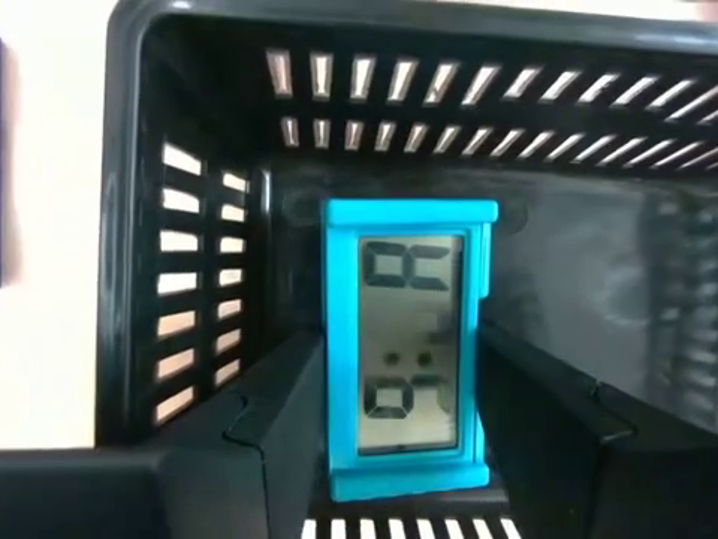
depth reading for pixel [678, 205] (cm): 12.7
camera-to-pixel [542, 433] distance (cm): 7.2
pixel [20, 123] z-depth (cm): 11.8
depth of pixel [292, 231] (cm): 12.2
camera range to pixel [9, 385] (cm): 12.0
